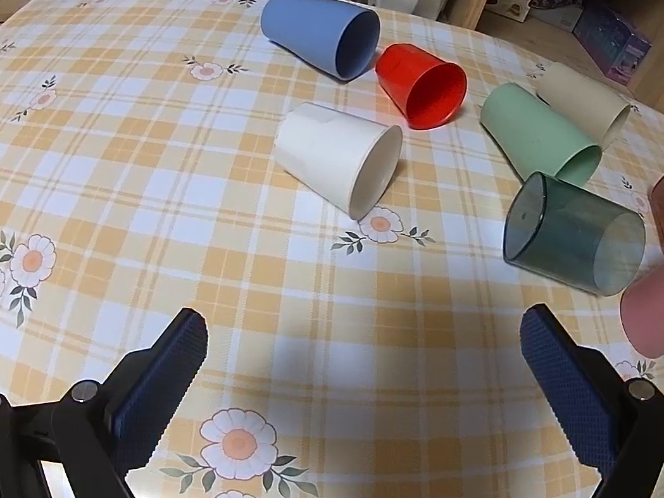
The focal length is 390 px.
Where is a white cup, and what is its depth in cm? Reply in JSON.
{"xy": [344, 157], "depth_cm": 22.2}
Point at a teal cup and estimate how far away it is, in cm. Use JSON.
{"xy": [527, 129], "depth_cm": 29.9}
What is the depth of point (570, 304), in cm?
25.6
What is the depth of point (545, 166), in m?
0.28
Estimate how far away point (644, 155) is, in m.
0.44
